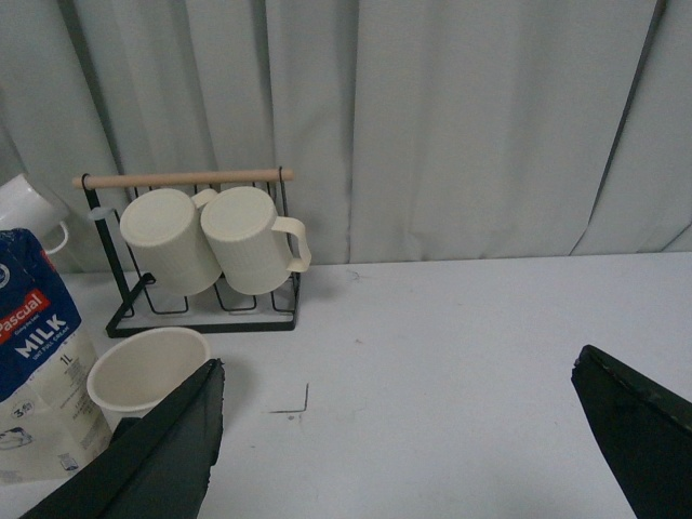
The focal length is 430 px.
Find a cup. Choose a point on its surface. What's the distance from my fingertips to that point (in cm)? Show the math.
Where the fingertips would meet: at (380, 361), depth ≈ 10.0 cm
Cup: at (243, 227), depth ≈ 42.0 cm
Ahead = object depth - fingertip depth = 42.0 - 10.0 = 32.0 cm
Right of the fingertips ≈ -10.8 cm
Down from the fingertips ≈ -5.9 cm
Total distance = √(ahead² + right² + down²) = √(32.0² + (-10.8)² + (-5.9)²) = 34.3 cm
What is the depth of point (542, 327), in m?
0.52
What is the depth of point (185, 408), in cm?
8.4
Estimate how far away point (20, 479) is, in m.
0.36
